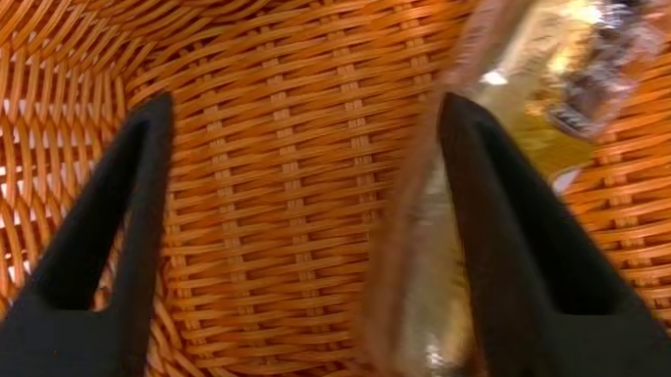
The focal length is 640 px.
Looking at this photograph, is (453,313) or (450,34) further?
(450,34)

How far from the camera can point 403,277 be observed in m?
0.176

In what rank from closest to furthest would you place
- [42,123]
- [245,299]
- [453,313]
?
[453,313] < [42,123] < [245,299]

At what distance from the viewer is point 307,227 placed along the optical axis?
0.219 meters

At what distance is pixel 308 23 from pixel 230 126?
1.81 inches

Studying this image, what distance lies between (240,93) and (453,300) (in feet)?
0.342

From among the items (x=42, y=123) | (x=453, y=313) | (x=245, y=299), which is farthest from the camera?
(x=245, y=299)

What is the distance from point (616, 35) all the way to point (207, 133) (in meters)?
0.133

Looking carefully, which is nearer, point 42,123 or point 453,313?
point 453,313

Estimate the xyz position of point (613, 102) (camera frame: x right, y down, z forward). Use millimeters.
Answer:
(71, -23, 175)

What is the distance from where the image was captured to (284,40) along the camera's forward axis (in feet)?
0.732

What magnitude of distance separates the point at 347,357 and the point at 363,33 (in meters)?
0.108

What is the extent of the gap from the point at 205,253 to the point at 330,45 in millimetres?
86

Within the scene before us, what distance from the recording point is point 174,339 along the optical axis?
22.4 cm

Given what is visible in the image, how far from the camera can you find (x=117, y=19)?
0.210 meters

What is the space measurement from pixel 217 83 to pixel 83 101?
0.158 ft

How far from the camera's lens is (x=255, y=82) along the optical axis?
224 millimetres

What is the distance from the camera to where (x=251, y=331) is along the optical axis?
8.82 inches

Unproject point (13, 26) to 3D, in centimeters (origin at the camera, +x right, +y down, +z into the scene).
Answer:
(-10.2, -5.1, 18.6)

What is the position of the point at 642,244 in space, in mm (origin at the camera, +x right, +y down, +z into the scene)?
(87, 16, 198)

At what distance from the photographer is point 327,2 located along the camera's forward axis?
0.713ft

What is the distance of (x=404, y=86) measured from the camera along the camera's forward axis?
0.213m
